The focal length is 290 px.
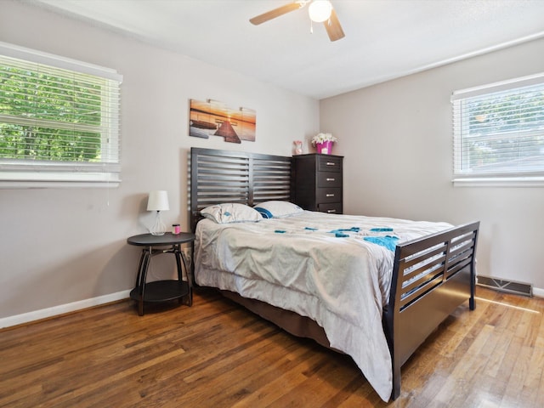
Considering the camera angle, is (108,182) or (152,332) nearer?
(152,332)

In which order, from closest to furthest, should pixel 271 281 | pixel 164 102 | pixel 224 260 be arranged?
pixel 271 281 < pixel 224 260 < pixel 164 102

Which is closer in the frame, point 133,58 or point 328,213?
point 133,58

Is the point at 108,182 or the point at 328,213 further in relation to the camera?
the point at 328,213

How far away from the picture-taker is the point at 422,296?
5.94ft

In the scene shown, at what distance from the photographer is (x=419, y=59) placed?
128 inches

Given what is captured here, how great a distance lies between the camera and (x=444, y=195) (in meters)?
3.40

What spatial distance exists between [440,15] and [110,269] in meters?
3.63

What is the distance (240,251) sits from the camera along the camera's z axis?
7.82ft

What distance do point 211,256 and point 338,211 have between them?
2262 mm

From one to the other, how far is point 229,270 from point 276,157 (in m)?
1.95

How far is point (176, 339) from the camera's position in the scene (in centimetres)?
206

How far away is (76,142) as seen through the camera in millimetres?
2516

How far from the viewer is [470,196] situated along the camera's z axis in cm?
320

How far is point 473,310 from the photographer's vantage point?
8.43 feet

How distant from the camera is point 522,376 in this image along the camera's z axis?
166 cm

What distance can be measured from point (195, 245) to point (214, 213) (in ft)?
1.26

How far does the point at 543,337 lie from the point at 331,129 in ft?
11.1

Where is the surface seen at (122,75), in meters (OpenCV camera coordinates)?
(-1.39, -1.20, 2.71)

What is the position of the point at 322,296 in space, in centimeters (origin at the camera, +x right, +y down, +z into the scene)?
(30, 54, 171)

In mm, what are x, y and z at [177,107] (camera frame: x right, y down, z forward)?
(-1007, -1026, 3096)

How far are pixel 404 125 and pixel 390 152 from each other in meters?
0.37

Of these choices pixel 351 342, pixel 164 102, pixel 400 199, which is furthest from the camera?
pixel 400 199
